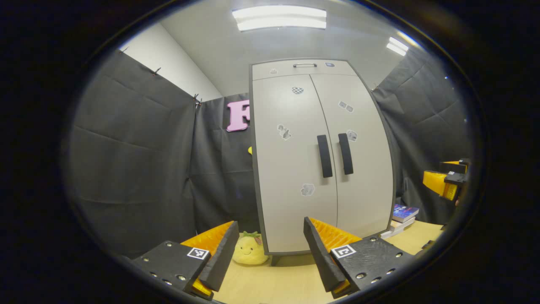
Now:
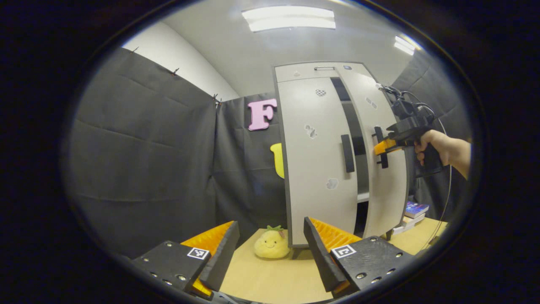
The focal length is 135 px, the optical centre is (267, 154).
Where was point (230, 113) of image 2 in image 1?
[210, 114]
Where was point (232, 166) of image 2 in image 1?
[209, 168]
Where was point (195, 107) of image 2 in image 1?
[174, 107]
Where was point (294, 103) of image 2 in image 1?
[268, 101]
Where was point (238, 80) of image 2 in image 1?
[222, 80]
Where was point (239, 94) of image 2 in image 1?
[222, 94]
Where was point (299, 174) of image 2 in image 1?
[270, 178]
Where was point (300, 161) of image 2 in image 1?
[271, 164]
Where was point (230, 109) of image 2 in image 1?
[209, 110]
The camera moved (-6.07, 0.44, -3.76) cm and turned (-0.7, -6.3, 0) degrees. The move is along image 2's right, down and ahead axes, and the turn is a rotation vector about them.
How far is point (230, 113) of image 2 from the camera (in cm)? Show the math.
In image 1: (210, 114)
Lens distortion: too large to triangulate
Depth by eye ≈ 127.5 cm
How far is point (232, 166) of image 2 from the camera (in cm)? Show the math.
In image 1: (209, 168)
Lens distortion: small
Without the rotation = (209, 168) rotated by (0.7, 6.3, 0) degrees = (226, 166)
Disparity in x = 226 − 232 = -6 px, too small to triangulate
Depth by eye ≈ 115.5 cm
